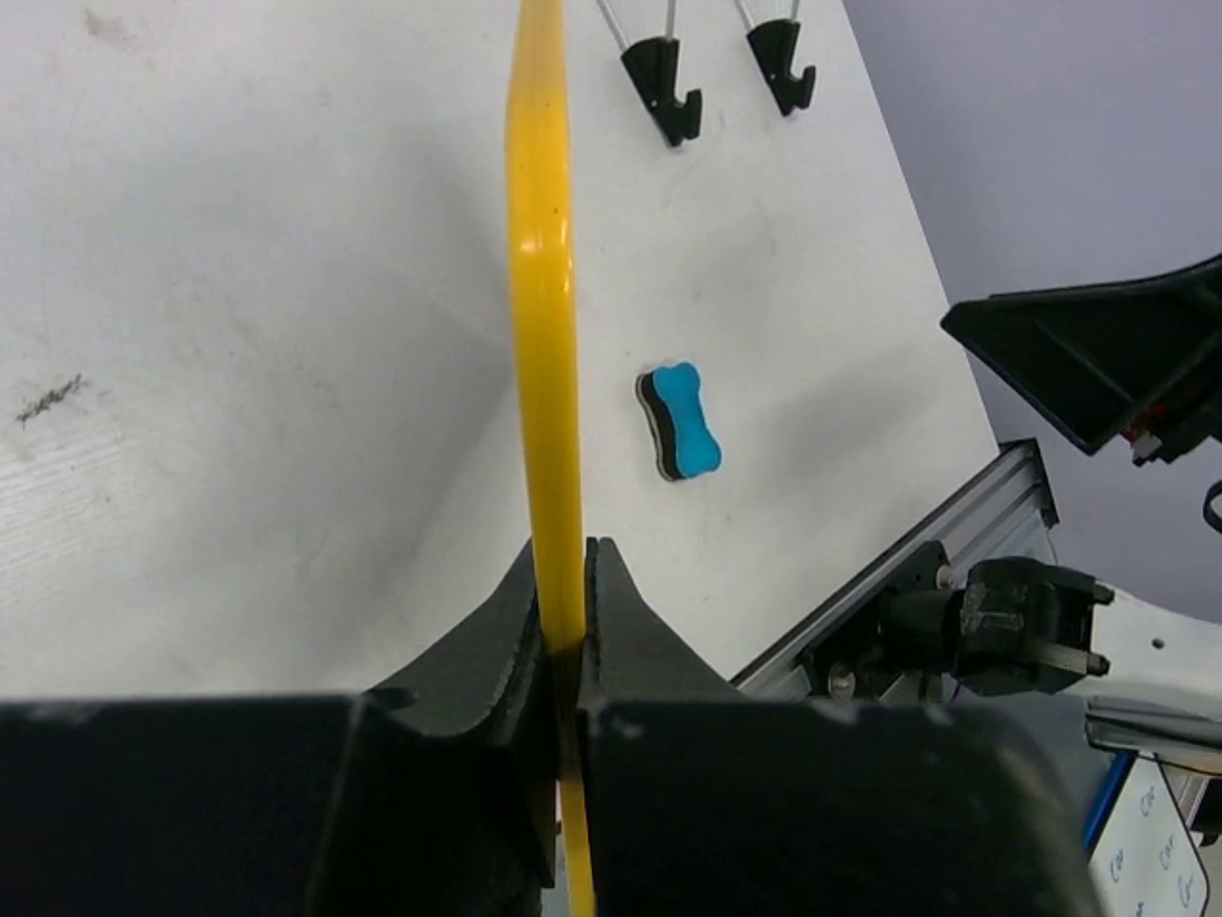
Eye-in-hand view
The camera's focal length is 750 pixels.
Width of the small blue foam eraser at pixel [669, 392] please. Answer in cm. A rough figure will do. 3 cm wide.
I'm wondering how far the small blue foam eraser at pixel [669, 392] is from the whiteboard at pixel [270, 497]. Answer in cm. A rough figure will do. Estimated: 24 cm.
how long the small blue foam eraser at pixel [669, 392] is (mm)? It measures roughly 72 mm.
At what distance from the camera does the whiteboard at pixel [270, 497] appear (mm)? The camera is 343 mm from the whiteboard at pixel [270, 497].
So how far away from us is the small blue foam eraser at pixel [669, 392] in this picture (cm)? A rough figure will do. About 47 cm.
